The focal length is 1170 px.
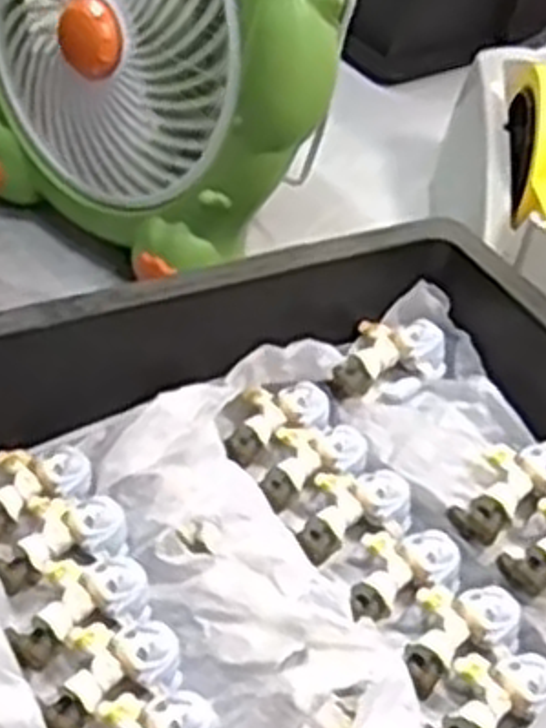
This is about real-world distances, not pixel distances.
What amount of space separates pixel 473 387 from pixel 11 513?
0.227 m

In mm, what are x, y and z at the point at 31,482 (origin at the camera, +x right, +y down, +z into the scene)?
(-107, 53, 513)

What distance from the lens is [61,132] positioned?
66.1cm

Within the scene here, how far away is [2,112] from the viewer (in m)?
0.693

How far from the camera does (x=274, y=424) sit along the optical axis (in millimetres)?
570

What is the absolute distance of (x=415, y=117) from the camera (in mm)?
886

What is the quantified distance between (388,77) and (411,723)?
0.582 meters

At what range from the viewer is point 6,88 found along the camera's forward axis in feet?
2.239

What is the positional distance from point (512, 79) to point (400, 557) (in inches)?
13.11

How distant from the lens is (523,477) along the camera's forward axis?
52.9 cm

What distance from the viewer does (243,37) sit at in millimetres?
563

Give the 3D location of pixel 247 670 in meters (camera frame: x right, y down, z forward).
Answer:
(-0.010, 0.121, 0.455)

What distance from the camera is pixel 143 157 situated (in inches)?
25.29

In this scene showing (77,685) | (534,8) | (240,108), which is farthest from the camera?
(534,8)

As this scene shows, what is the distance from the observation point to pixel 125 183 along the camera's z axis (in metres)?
0.656

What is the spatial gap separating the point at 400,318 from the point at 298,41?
14.5cm

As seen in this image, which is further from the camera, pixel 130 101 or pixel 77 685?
pixel 130 101

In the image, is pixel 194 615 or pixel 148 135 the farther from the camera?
pixel 148 135

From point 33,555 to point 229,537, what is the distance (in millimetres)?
83

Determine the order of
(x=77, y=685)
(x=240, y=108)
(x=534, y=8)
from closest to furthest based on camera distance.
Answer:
(x=77, y=685)
(x=240, y=108)
(x=534, y=8)

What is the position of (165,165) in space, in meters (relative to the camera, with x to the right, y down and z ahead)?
(-0.059, -0.107, 0.643)

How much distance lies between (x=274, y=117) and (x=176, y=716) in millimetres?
293

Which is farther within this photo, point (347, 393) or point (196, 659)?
point (347, 393)
